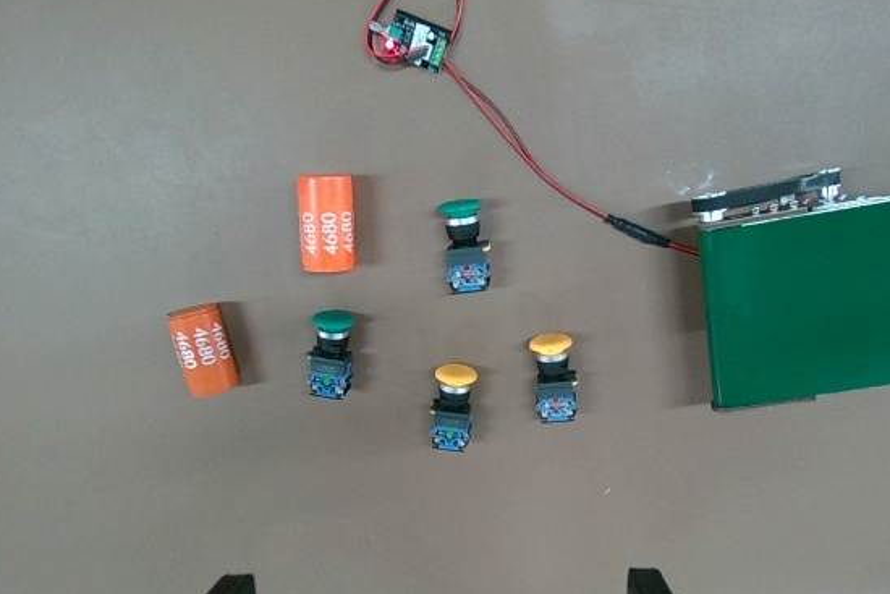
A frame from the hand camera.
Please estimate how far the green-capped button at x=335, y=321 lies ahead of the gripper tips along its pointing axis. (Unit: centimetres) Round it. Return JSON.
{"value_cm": 41}
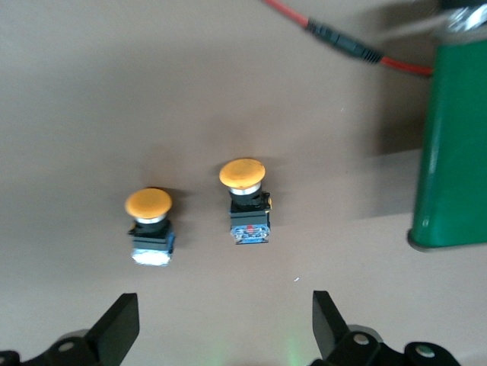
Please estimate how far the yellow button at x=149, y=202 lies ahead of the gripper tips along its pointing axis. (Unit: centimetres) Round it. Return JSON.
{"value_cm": 11}
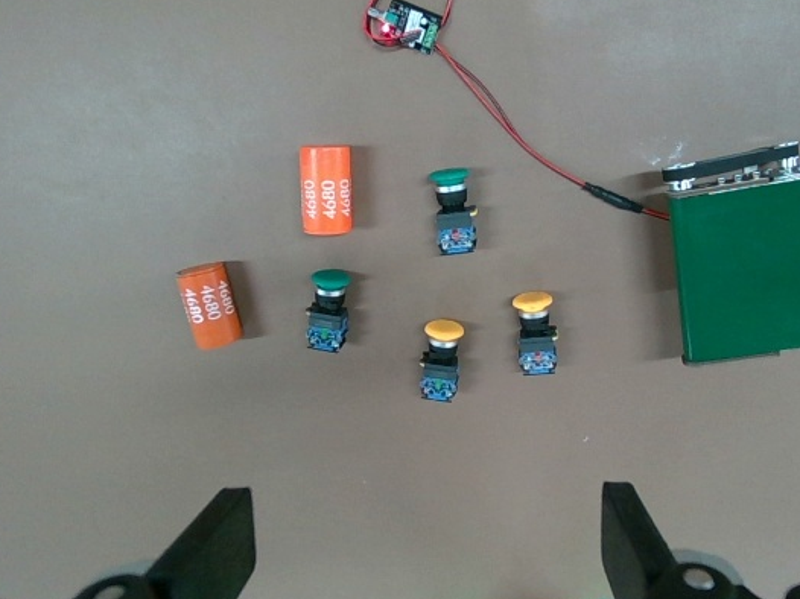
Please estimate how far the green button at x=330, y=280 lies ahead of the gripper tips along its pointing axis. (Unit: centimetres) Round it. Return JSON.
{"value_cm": 42}
